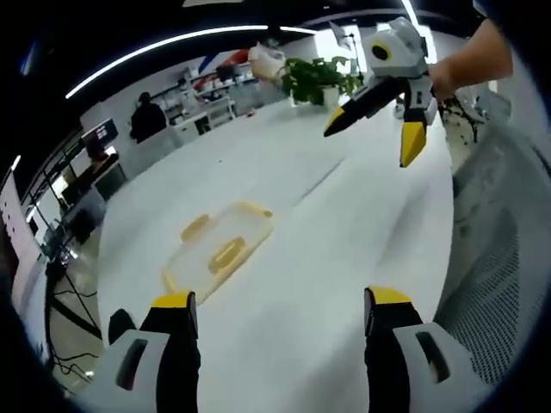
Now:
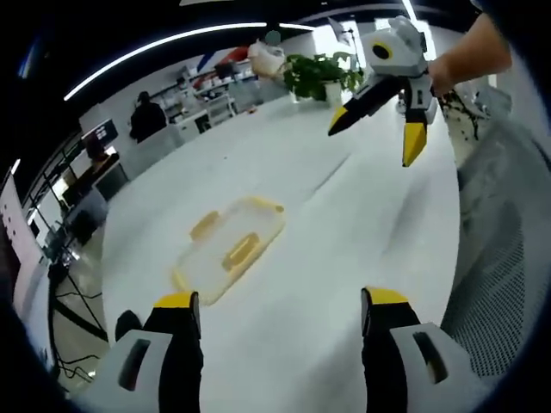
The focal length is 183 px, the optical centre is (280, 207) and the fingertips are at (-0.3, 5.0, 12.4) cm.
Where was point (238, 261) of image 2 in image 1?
[225, 264]
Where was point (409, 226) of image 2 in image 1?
[406, 235]
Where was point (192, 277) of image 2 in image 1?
[181, 278]
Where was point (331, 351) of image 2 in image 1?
[329, 355]
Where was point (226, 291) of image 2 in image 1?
[213, 293]
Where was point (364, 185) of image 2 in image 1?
[358, 190]
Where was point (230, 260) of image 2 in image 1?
[216, 263]
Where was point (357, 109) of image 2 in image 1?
[355, 111]
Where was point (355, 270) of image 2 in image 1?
[350, 275]
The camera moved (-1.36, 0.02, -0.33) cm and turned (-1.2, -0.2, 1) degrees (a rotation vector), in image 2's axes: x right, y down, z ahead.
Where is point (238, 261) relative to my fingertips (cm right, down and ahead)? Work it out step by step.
In image 1: (225, 264)
Lens distortion: too large to triangulate
Estimated depth ≈ 21.7 cm
Right of the camera ≈ -5.1 cm
Down from the camera ≈ 6.8 cm
Offset = (right, down, depth) - fingertips = (-5.1, 6.8, 21.7) - (-0.3, 5.0, 12.4) = (-4.8, 1.8, 9.3) cm
Is that point where the fingertips would close? no
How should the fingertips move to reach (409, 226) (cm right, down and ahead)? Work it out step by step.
In image 1: (406, 235)
Lens distortion: too large to triangulate
Estimated depth ≈ 20.9 cm
Right of the camera ≈ 18.1 cm
Down from the camera ≈ 2.7 cm
Offset = (right, down, depth) - fingertips = (18.1, 2.7, 20.9) - (-0.3, 5.0, 12.4) = (18.4, -2.3, 8.5) cm
Is that point where the fingertips would close? no
